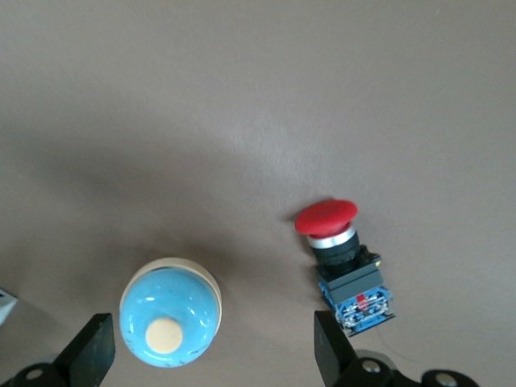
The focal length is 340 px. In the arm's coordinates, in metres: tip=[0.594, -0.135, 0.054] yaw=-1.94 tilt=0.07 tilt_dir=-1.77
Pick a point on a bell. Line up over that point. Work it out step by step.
Bell: pixel (170, 312)
Going straight down, the gripper lands at: (213, 283)
Offset right in the image ≈ -0.024 m
Offset up in the image ≈ -0.008 m
Image right, in the arm's axes = (cos(yaw), sin(yaw)) = (cos(-1.94), sin(-1.94)) = (-0.361, -0.933)
Image up, in the arm's axes = (-sin(yaw), cos(yaw)) = (0.933, -0.361)
Move = offset right * image right + offset up * image up = -0.024 * (-0.361, -0.933) + (-0.008) * (0.933, -0.361) = (0.001, 0.025) m
New position = tip + move = (0.594, -0.135) + (0.001, 0.025) = (0.595, -0.110) m
Length of the move = sqrt(0.001^2 + 0.025^2) = 0.025 m
Already lined up (within 0.02 m)? 0.025 >= 0.02, so no
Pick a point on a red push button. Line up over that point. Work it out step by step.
Red push button: pixel (340, 263)
Going straight down, the gripper lands at: (213, 283)
Offset right in the image ≈ 0.074 m
Offset up in the image ≈ 0.015 m
Image right, in the arm's axes = (cos(yaw), sin(yaw)) = (cos(-1.94), sin(-1.94)) = (-0.361, -0.933)
Image up, in the arm's axes = (-sin(yaw), cos(yaw)) = (0.933, -0.361)
Move = offset right * image right + offset up * image up = 0.074 * (-0.361, -0.933) + 0.015 * (0.933, -0.361) = (-0.013, -0.074) m
New position = tip + move = (0.594, -0.135) + (-0.013, -0.074) = (0.581, -0.209) m
Length of the move = sqrt((-0.013)^2 + (-0.074)^2) = 0.075 m
Already lined up (within 0.02 m)? 0.075 >= 0.02, so no
